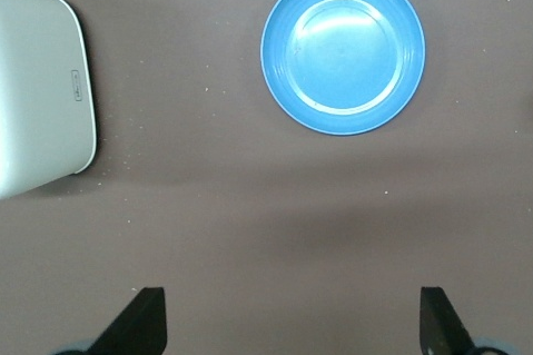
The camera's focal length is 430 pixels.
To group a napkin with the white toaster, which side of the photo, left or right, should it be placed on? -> left
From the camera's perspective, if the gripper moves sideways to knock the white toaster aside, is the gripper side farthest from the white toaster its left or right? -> right
